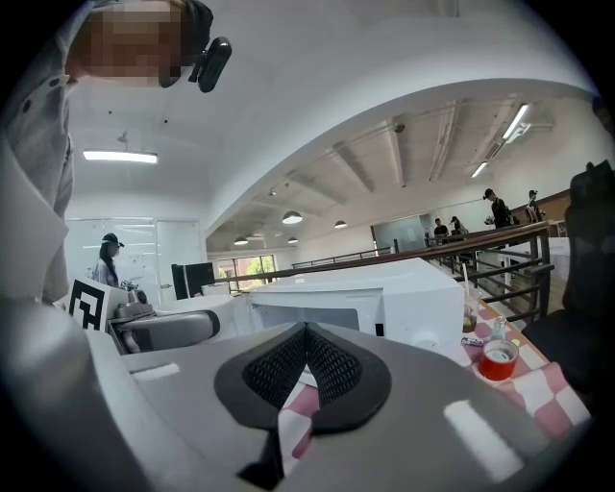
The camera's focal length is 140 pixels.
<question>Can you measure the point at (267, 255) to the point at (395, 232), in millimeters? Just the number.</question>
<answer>5101</answer>
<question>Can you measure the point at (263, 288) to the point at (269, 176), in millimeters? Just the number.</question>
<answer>1746</answer>
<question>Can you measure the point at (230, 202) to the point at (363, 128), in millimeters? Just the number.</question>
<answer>2230</answer>
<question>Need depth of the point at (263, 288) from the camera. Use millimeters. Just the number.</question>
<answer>356</answer>
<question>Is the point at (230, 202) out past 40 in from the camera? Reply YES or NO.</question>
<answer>YES</answer>
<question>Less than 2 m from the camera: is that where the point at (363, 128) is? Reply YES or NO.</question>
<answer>YES</answer>
